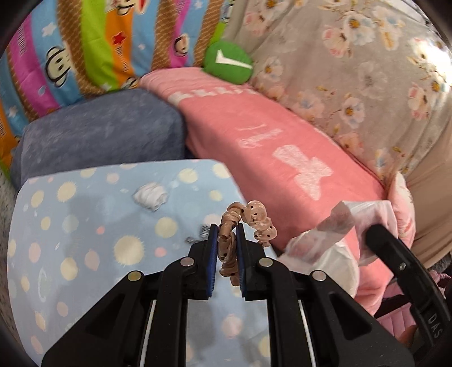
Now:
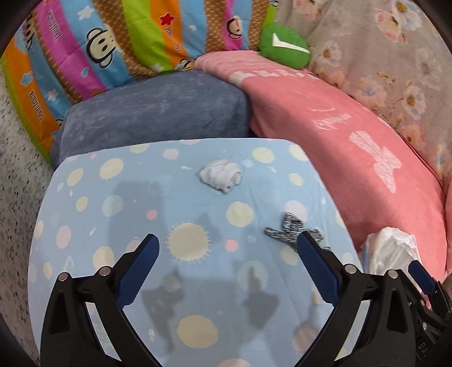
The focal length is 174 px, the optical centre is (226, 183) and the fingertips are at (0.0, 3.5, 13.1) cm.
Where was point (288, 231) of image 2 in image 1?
[204, 239]
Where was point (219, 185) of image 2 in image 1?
[148, 205]
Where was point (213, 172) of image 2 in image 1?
[144, 194]
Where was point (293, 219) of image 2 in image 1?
[208, 229]
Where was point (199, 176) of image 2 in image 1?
[134, 198]
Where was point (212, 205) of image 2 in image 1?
[145, 221]
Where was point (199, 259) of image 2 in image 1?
[137, 263]
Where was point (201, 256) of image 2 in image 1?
[139, 261]
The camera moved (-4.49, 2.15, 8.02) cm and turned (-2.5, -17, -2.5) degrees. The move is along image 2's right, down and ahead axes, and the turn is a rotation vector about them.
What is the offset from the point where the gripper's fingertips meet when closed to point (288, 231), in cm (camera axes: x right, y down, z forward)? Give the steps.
Same point in image 1: (204, 239)
Lens distortion: too large to triangulate
Depth by eye ≈ 25.8 cm
Right of the camera ≈ 9.8 cm
Down from the camera ≈ 7.8 cm
From the fingertips = (right, down, depth) - fingertips = (9.8, 7.8, 25.8) - (0.0, 3.5, 13.1) = (9.8, 4.3, 12.7) cm
Would the fingertips close on that exact spot? no
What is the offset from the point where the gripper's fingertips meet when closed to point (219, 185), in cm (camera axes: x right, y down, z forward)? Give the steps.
Same point in image 1: (148, 205)
Lens distortion: too large to triangulate
Depth by eye ≈ 28.6 cm
Right of the camera = (x - centre x) × depth / focal length = (219 - 226) × 28.6 / 174 = -1.2 cm
Down from the camera = (y - centre y) × depth / focal length = (185 - 183) × 28.6 / 174 = 0.3 cm
From the fingertips = (right, down, depth) - fingertips = (-1.2, 0.3, 28.6) - (0.0, 3.5, 13.1) = (-1.2, -3.2, 15.5) cm
Would the fingertips close on that exact spot? no
